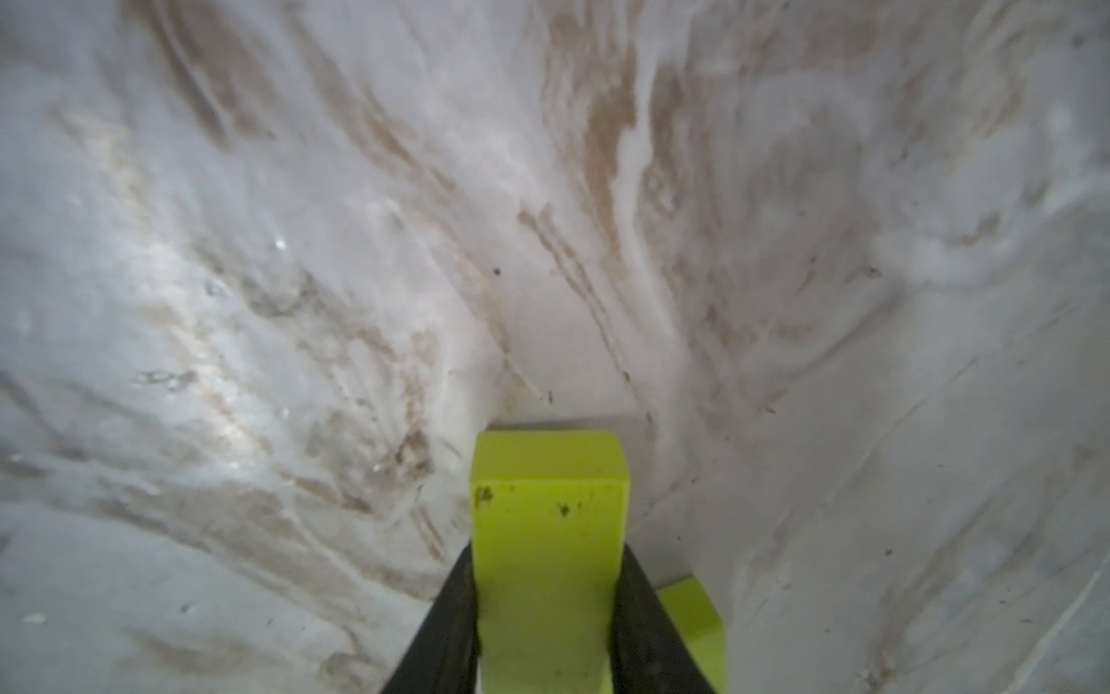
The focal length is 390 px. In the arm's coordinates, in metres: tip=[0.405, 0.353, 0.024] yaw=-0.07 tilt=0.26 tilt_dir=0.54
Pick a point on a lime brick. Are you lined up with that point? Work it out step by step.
Lime brick: pixel (551, 530)
Going straight down, the gripper lands at: (549, 565)
Error right in the image ≈ -0.003 m
Error up in the image ≈ 0.024 m
Image right, in the arm's axes = (cos(yaw), sin(yaw)) = (cos(-0.07), sin(-0.07)) = (0.998, -0.070)
Image up, in the arm's axes = (-sin(yaw), cos(yaw)) = (0.070, 0.998)
Move = error right × image right + error up × image up = -0.003 × (0.998, -0.070) + 0.024 × (0.070, 0.998) = (-0.001, 0.024) m
Target = tip + move = (0.405, 0.353) + (-0.001, 0.024) = (0.404, 0.377) m
Distance to move = √((-0.001)² + 0.024²) = 0.024 m
Lined up (within 0.02 m)? 0.024 ≥ 0.02, so no
